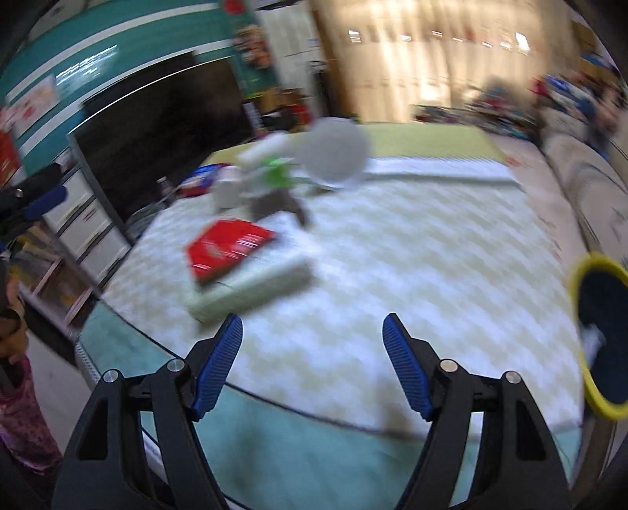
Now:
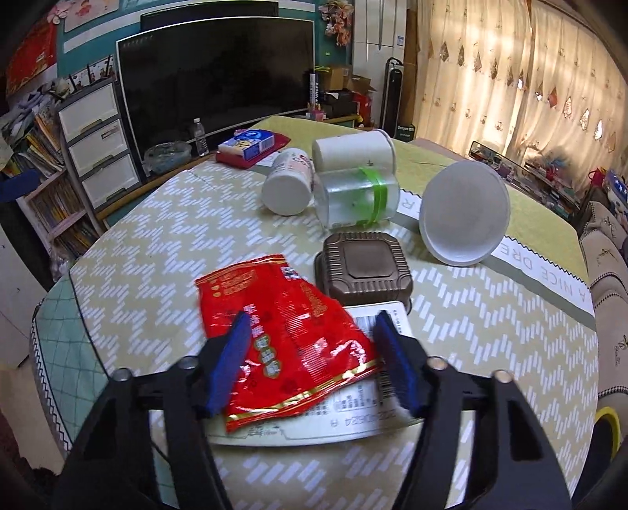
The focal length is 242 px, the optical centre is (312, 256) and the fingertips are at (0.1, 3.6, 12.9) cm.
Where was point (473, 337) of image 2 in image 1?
[362, 221]
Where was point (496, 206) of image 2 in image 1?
[356, 140]
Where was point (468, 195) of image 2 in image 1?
[332, 143]
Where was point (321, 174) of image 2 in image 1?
[248, 174]
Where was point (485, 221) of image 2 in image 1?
[351, 153]
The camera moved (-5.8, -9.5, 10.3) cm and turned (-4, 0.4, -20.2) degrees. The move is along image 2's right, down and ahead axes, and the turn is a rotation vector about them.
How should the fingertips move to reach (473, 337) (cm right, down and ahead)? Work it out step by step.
Match in image 1: (362, 221)
Lens distortion: too large to triangulate
Depth by eye ≈ 14.6 cm
Right of the camera ≈ 12.3 cm
Down from the camera ≈ 6.2 cm
From the fingertips = (right, down, depth) - fingertips = (12.3, 6.2, 14.6) - (0.1, 3.6, 12.9) = (12.2, 2.6, 1.7) cm
Between the fingers? no
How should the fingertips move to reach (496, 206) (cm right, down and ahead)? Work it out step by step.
Match in image 1: (356, 140)
Lens distortion: too large to triangulate
Depth by eye ≈ 16.3 cm
Right of the camera ≈ 16.2 cm
Down from the camera ≈ -4.4 cm
From the fingertips = (right, down, depth) - fingertips = (16.2, -4.4, 16.3) - (0.1, 3.6, 12.9) = (16.1, -8.0, 3.4) cm
Between the fingers? no
